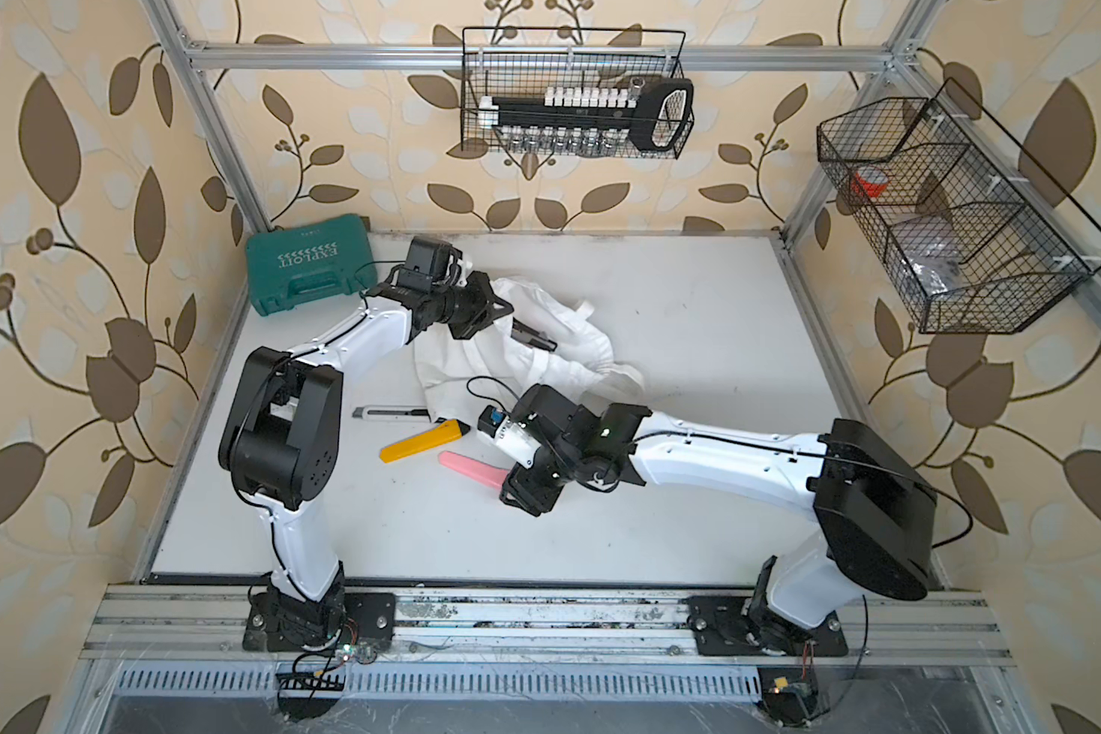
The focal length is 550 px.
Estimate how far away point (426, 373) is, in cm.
99.6
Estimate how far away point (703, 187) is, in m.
1.164
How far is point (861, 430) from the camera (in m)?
0.472
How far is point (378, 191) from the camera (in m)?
1.178
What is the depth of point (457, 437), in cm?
91.8
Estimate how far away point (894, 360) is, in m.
0.959
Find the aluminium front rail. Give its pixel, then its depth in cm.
(874, 633), 72.5 cm
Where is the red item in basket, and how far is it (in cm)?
(866, 180), 89.1 cm
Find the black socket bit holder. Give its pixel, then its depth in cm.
(562, 121), 87.3 cm
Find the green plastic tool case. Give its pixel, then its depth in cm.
(322, 259), 111.9 cm
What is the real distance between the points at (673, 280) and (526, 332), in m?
0.382
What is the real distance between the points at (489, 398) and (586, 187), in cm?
60.7
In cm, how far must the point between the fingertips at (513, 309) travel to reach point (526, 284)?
4.6
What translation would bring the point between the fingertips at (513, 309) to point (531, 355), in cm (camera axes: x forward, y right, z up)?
-6.1, 2.6, -6.9
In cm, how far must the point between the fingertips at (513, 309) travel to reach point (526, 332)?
9.8
